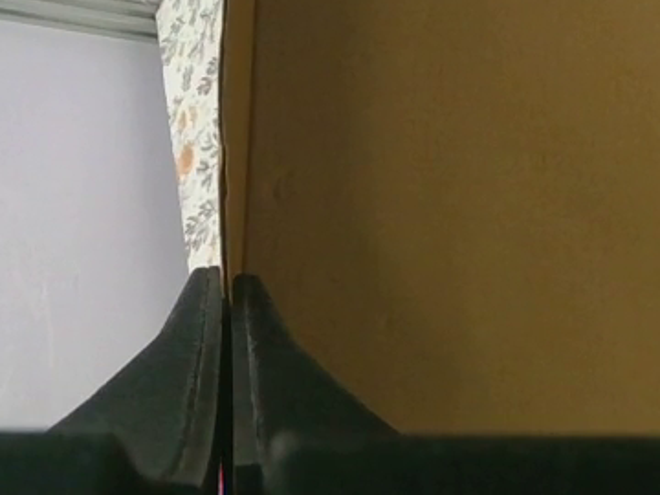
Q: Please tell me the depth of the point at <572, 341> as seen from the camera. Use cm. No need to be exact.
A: 23 centimeters.
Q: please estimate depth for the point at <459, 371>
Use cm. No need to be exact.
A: 21 centimeters.
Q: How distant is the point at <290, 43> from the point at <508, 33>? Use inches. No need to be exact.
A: 3 inches.
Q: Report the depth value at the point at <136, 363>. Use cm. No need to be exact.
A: 10 centimeters.
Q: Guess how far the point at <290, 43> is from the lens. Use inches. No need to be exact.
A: 7 inches.
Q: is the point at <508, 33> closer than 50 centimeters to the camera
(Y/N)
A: Y.
